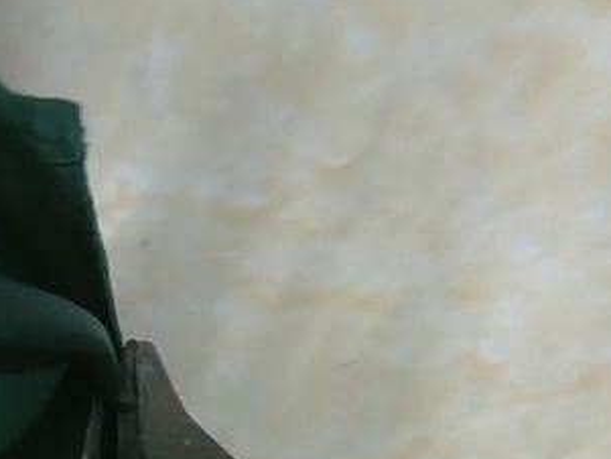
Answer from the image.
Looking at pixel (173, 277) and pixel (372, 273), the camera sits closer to pixel (173, 277).
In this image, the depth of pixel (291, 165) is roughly 37.7 centimetres.
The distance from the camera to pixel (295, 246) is 38.9 centimetres.
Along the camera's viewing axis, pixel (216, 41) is 34.5 centimetres out.
